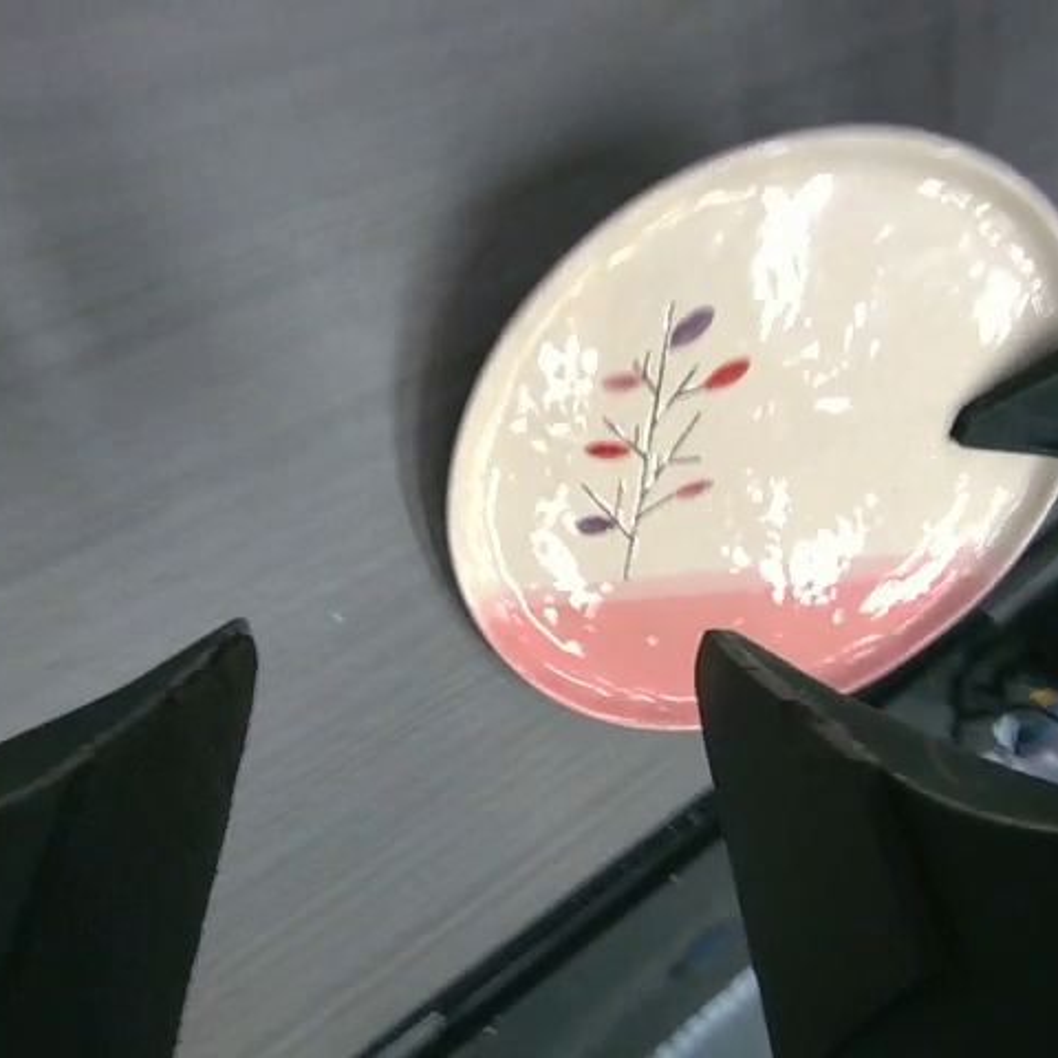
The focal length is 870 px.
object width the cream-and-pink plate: 20.8 cm
